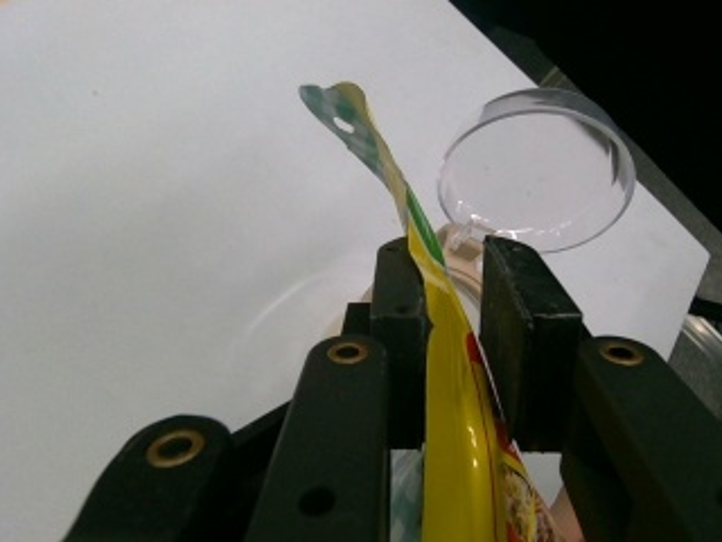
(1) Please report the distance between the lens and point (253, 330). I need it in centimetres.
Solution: Close to 29.3 centimetres.
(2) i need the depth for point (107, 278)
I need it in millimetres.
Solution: It's roughly 279 millimetres from the lens.
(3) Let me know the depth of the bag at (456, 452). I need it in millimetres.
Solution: Roughly 81 millimetres from the viewpoint.
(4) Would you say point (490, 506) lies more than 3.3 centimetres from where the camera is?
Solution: yes
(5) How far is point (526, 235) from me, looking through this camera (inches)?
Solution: That's 8.9 inches.
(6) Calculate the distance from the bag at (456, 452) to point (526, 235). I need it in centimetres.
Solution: About 16.6 centimetres.
